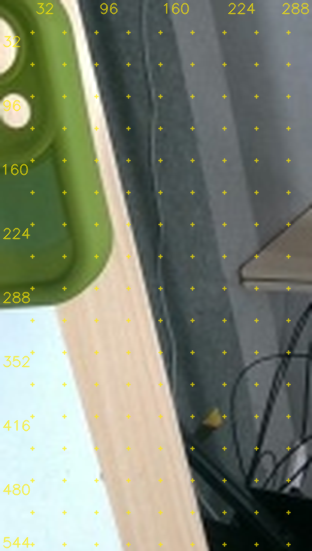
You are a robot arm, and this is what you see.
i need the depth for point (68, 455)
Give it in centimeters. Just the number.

35

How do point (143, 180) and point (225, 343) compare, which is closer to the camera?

point (143, 180)

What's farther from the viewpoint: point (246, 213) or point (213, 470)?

point (246, 213)

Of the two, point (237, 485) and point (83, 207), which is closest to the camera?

point (83, 207)

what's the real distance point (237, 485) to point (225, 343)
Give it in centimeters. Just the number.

40

